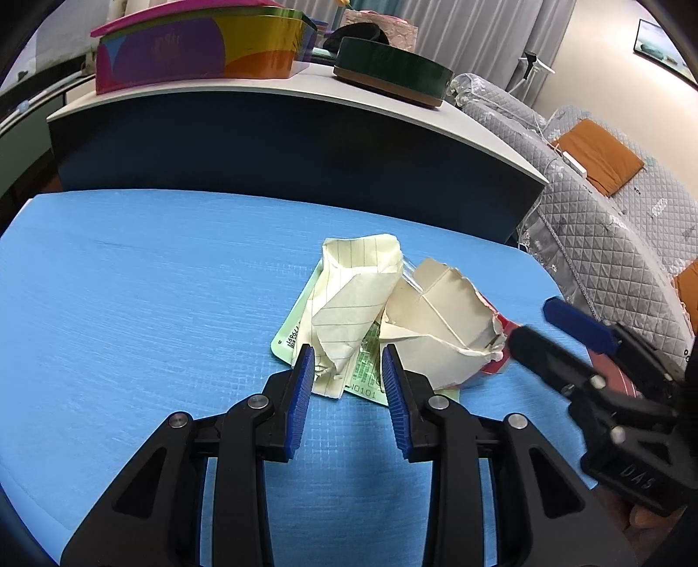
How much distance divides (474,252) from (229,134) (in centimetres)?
25.7

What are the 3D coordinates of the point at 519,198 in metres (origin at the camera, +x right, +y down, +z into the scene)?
(0.186, -0.094, 0.240)

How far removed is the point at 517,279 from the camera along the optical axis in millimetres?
255

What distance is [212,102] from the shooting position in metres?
0.157

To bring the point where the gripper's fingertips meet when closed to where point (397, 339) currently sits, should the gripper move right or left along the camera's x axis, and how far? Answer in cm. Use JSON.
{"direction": "right", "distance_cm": 2.6}

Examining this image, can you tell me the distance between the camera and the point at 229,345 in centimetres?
13.7

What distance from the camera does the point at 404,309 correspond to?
14.9cm

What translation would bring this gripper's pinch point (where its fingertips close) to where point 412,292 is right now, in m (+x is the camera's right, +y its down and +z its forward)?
(0.036, -0.030, 0.020)

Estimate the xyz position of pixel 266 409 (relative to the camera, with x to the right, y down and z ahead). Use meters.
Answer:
(-0.026, 0.039, 0.074)

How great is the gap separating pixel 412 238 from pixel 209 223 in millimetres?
175

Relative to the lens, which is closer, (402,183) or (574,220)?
(402,183)

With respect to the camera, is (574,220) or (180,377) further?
(574,220)

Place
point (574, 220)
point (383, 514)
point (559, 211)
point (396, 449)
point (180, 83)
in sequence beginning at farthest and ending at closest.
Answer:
1. point (559, 211)
2. point (574, 220)
3. point (180, 83)
4. point (396, 449)
5. point (383, 514)

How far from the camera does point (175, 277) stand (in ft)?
0.500

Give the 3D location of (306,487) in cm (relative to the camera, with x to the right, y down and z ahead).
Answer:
(-2.0, 9.8, 10.1)

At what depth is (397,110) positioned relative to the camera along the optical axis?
0.189m

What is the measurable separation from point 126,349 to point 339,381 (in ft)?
0.415

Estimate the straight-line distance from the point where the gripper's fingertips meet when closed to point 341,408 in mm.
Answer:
31

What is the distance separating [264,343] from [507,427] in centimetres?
12.6

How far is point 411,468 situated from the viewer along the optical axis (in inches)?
4.63

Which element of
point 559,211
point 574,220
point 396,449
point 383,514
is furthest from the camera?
point 559,211

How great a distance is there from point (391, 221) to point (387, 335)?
0.137 meters

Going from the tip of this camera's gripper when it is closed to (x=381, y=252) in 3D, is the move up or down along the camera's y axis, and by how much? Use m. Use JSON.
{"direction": "up", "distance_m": 0.054}

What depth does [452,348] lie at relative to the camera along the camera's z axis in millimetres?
122

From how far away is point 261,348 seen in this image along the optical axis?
5.58 inches

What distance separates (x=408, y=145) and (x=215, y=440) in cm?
23.1

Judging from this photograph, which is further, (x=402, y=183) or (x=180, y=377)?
(x=402, y=183)
